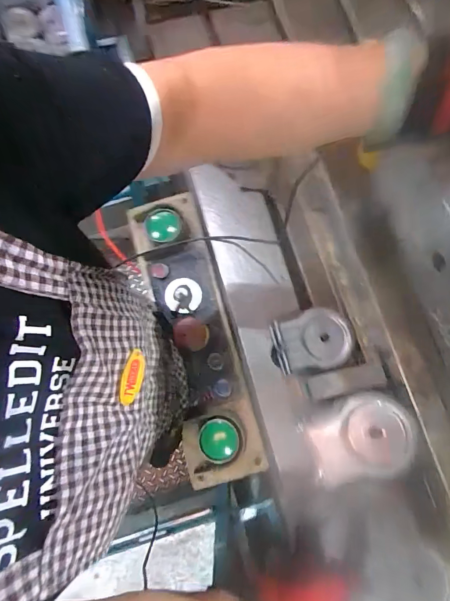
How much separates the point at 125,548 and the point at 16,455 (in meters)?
0.86

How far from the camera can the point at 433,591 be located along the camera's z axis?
0.43m

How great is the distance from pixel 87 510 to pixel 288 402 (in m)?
0.39

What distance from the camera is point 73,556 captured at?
9.26 inches

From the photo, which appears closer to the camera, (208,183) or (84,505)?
(84,505)

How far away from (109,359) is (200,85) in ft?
0.76

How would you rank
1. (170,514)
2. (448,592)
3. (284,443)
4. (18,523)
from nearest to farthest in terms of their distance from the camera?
(18,523) < (448,592) < (284,443) < (170,514)

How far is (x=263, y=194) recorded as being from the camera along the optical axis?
63.7cm

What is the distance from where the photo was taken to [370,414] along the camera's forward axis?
45.1 centimetres

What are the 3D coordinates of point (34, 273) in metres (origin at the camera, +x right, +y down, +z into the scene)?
(-0.120, -0.017, 0.217)

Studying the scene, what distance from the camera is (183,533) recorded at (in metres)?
0.90

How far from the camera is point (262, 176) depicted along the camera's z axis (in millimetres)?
626

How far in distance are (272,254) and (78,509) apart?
47.2 centimetres

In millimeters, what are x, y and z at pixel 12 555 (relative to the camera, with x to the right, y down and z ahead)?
(-127, 152, 205)

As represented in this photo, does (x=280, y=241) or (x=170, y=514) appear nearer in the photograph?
(x=280, y=241)

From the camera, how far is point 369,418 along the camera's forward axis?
1.476ft

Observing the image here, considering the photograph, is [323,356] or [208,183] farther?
[208,183]

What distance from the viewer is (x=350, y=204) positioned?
53.1 cm

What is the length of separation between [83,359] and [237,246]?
0.41 metres

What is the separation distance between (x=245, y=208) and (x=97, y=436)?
0.48 m

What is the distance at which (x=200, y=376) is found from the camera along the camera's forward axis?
62.8 cm

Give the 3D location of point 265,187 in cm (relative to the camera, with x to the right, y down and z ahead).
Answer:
(7.4, -20.6, 63.0)

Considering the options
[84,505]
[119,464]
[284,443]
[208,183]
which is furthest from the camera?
[208,183]
